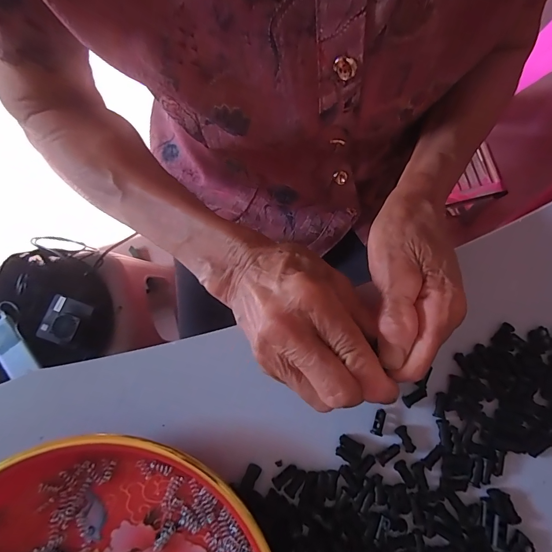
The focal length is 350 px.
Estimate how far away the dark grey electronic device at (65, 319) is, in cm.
59.0
